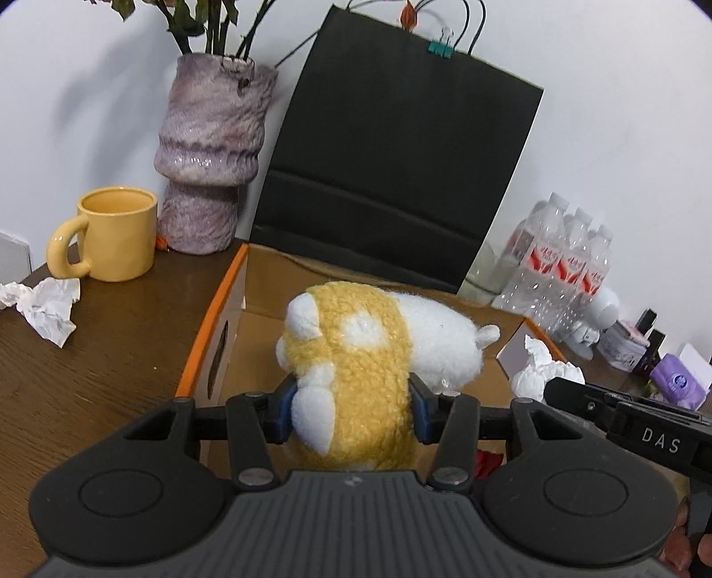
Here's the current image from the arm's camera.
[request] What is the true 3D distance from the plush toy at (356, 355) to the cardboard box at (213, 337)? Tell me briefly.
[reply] From the plush toy at (356, 355) to the cardboard box at (213, 337) it is 10.6 cm.
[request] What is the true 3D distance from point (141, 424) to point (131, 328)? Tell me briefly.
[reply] From point (141, 424) to point (131, 328) it is 22.0 cm.
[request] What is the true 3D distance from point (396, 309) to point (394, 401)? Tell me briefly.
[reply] From point (396, 309) to point (394, 401) it is 4.9 cm.
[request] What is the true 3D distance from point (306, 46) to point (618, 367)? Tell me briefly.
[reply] From point (306, 46) to point (618, 367) it is 80.7 cm.
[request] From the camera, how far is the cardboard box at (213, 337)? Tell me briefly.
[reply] Seen from the camera, the cardboard box at (213, 337) lies at a depth of 18.8 cm.
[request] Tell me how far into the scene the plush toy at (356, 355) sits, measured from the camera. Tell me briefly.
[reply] Measured from the camera, the plush toy at (356, 355) is 12.6 cm away.
